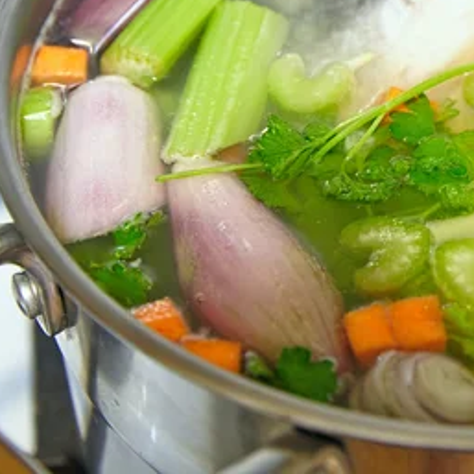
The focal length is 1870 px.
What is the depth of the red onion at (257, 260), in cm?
47.4
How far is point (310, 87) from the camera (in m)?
0.522
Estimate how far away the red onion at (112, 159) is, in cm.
49.6
